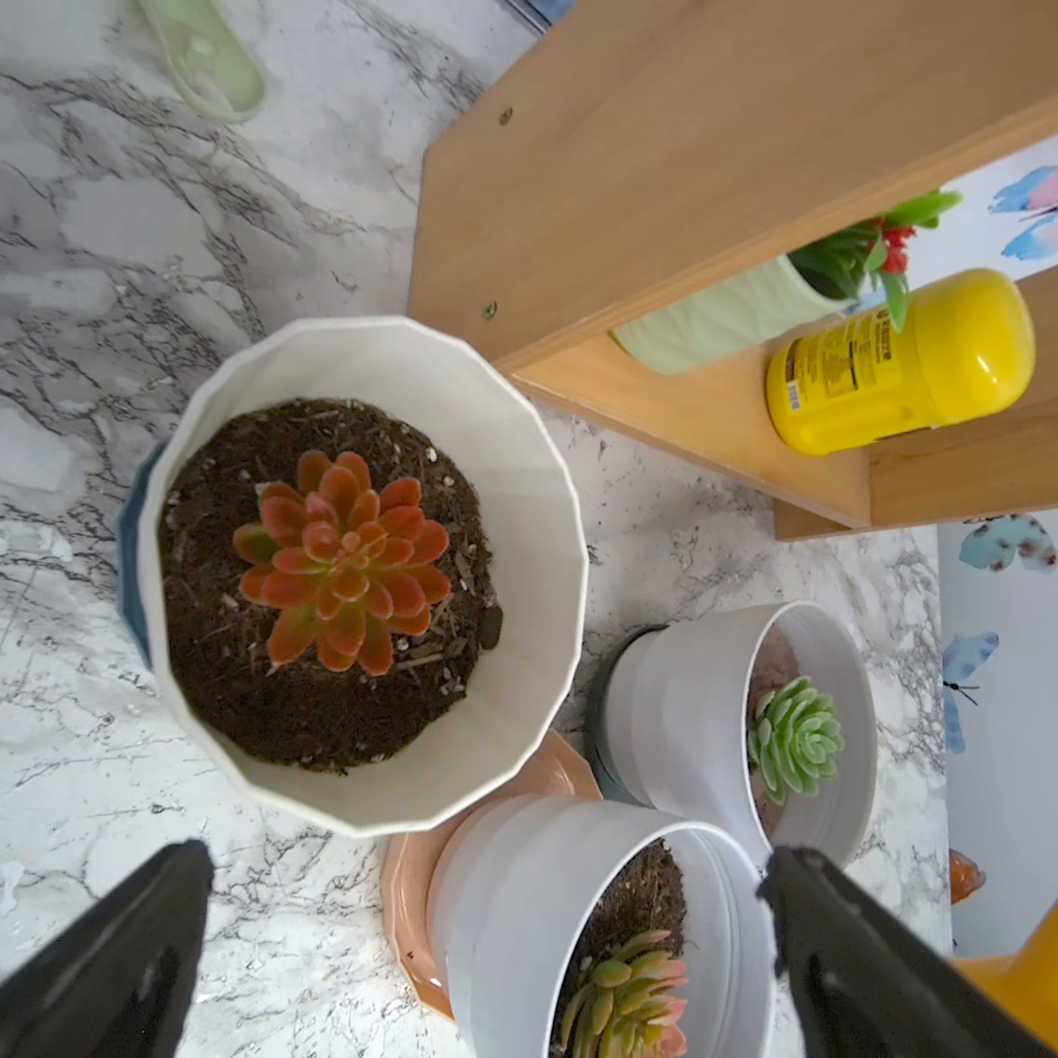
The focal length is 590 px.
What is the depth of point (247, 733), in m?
0.19
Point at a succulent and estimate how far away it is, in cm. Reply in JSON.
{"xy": [340, 548], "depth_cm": 17.6}
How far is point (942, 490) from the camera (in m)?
0.43
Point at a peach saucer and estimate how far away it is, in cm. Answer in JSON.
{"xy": [552, 773], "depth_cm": 33.3}
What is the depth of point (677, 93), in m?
0.21
